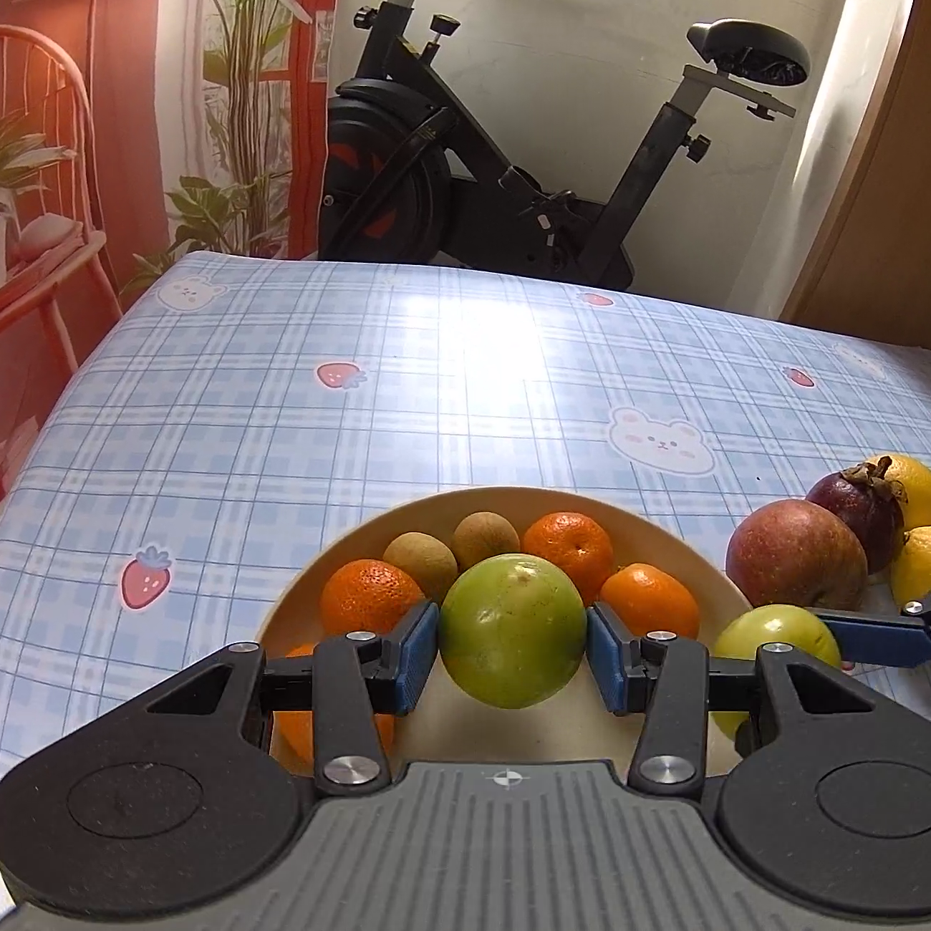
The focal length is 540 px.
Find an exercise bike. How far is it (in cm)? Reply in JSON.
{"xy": [394, 202], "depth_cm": 97.7}
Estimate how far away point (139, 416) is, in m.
0.245
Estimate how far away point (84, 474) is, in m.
0.213
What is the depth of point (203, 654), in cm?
17.2
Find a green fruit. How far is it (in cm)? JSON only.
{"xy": [513, 625], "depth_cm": 12.5}
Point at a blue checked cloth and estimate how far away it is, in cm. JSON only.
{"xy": [259, 409], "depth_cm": 26.4}
